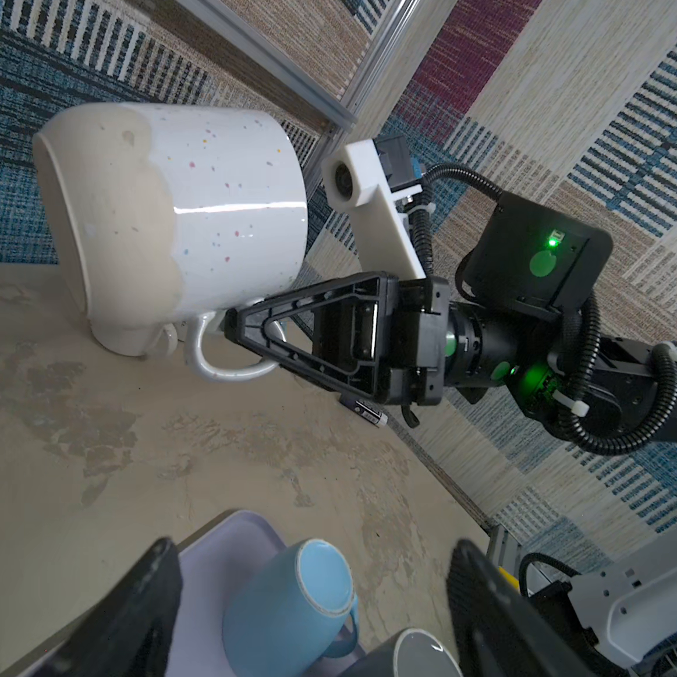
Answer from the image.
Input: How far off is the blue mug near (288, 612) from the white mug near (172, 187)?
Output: 29.3 cm
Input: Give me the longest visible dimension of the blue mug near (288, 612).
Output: 12.1 cm
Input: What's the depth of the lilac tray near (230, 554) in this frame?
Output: 39.7 cm
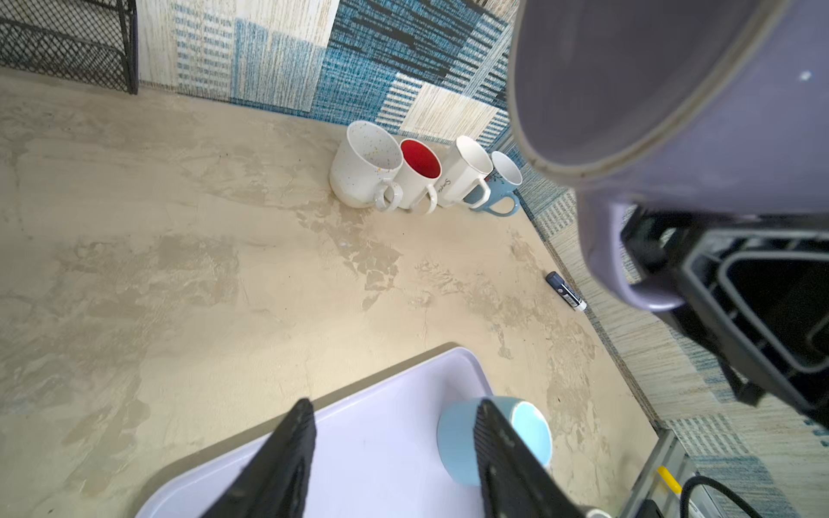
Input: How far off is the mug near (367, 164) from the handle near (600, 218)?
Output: 33.2 cm
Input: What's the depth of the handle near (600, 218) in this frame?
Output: 8.4 cm
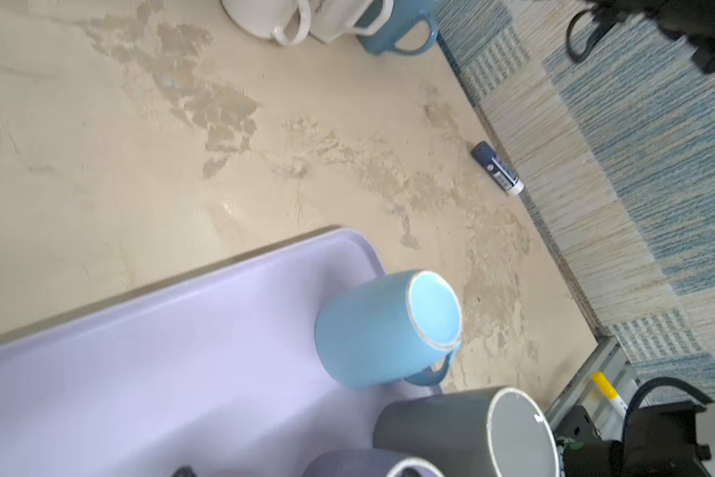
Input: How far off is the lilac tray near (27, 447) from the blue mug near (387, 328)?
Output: 23.6 cm
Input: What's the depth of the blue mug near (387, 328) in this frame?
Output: 28.7 cm
